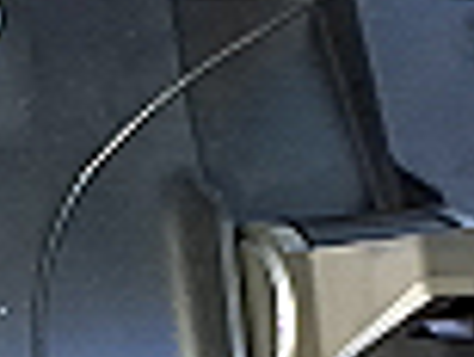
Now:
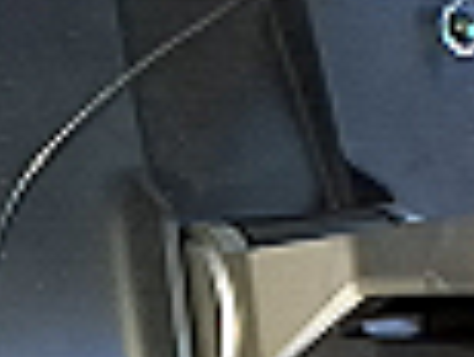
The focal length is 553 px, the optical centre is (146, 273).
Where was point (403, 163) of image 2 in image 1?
[452, 166]
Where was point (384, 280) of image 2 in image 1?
[453, 280]
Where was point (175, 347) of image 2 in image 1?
[230, 345]
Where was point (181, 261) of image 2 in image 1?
[236, 260]
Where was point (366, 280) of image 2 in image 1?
[434, 280]
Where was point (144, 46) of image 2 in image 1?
[202, 49]
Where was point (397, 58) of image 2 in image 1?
[446, 61]
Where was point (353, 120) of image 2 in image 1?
[403, 122]
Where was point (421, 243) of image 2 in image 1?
out of view
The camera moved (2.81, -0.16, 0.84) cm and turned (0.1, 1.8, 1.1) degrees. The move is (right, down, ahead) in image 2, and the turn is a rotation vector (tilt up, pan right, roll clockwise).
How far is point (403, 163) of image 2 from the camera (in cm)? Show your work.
In image 1: (452, 166)
Lens distortion: small
Without the rotation = (452, 166) rotated by (-0.1, -1.8, -1.1) degrees = (428, 163)
Shift in x = 428 − 403 = 25 px
Pixels from centre = 428 − 146 = 282 px
Depth = (focal length × move right − pixels from centre × move ahead) / shift = (553 × 2.81 − 282 × 0.84) / 25 = (1553.93 − 236.88) / 25 = 1317.05 / 25 = 52.7 cm
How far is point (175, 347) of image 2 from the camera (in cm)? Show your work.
In image 1: (230, 345)
Lens distortion: small
Without the rotation = (230, 345) rotated by (-0.1, -1.8, -1.1) degrees = (214, 344)
Shift in x = 214 − 175 = 39 px
Pixels from centre = 214 − 146 = 68 px
Depth = (focal length × move right − pixels from centre × move ahead) / shift = (553 × 2.81 − 68 × 0.84) / 39 = (1553.93 − 57.12) / 39 = 1496.81 / 39 = 38.4 cm
